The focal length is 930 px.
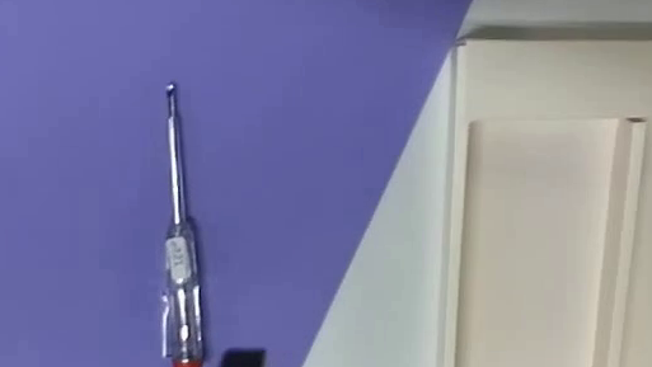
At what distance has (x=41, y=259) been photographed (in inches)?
17.70

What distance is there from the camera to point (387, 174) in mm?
463

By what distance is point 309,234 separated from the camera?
1.521ft

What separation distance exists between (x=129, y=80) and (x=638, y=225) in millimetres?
263

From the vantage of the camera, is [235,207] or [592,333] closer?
[235,207]

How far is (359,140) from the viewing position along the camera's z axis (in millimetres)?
457

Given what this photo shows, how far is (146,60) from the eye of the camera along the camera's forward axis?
438 millimetres

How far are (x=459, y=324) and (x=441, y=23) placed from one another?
5.96 inches

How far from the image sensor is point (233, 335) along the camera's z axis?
1.538 feet

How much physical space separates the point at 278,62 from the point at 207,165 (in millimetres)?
59

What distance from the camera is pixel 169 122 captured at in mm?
444

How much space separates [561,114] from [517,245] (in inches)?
2.91

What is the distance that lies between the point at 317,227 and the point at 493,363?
0.395 feet

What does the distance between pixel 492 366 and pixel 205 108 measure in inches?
7.85

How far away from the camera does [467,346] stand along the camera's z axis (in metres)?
0.481

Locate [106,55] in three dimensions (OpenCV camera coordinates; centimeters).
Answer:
(-10.0, -5.8, 43.6)

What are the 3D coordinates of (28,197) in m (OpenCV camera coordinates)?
(-0.140, 0.007, 0.444)

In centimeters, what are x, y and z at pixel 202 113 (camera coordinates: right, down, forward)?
(-5.8, -3.2, 44.6)

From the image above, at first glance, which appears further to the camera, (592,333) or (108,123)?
(592,333)

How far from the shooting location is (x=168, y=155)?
0.447m
